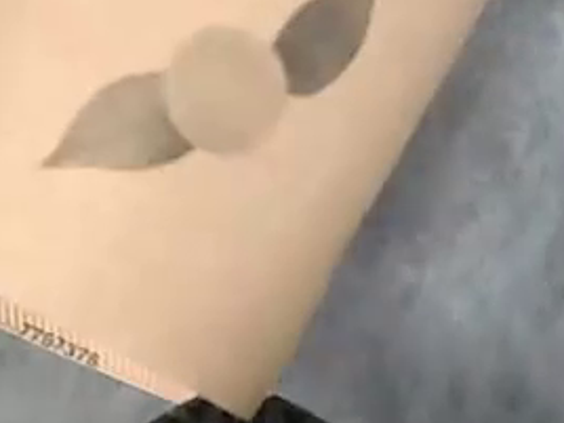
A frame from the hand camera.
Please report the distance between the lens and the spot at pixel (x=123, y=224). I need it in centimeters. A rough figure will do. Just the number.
12
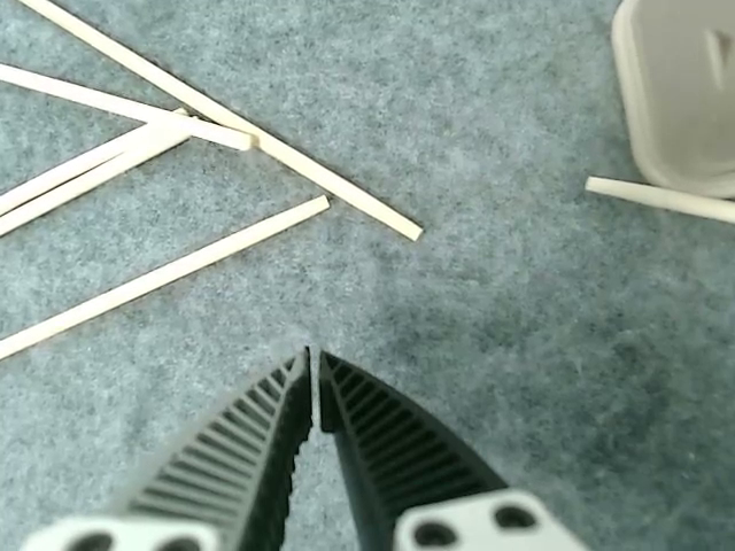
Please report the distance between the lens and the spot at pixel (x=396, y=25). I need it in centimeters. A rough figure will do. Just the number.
18
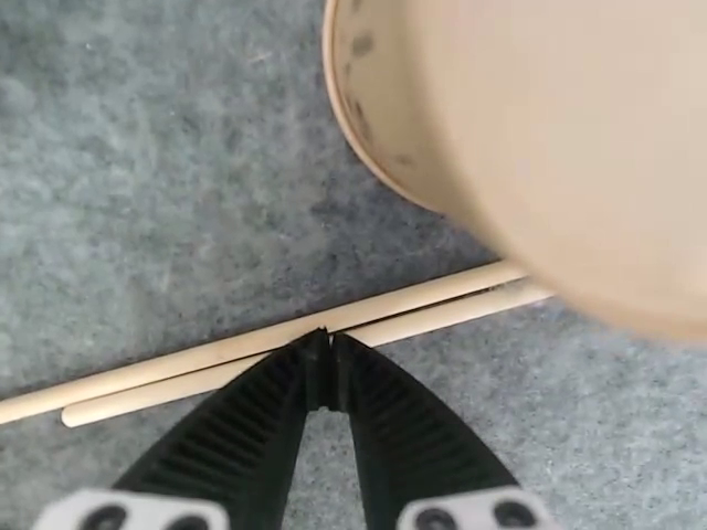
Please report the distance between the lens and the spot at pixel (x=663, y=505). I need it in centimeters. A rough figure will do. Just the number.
16
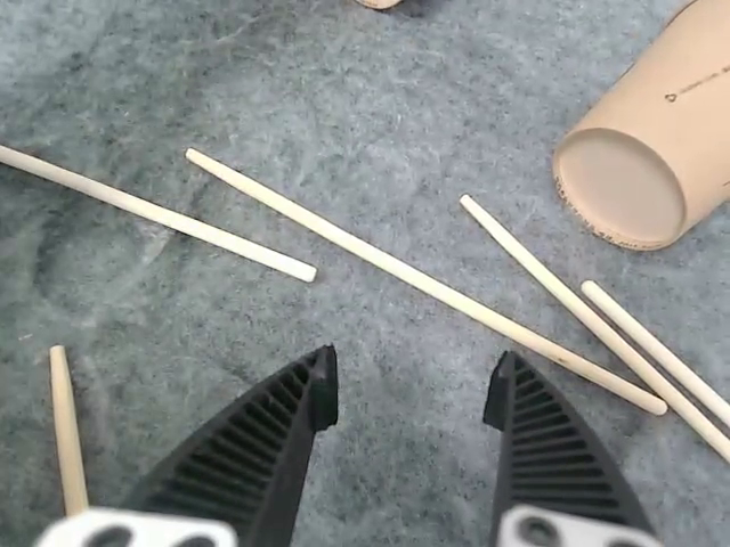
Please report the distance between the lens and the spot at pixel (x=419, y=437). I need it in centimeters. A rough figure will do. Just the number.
16
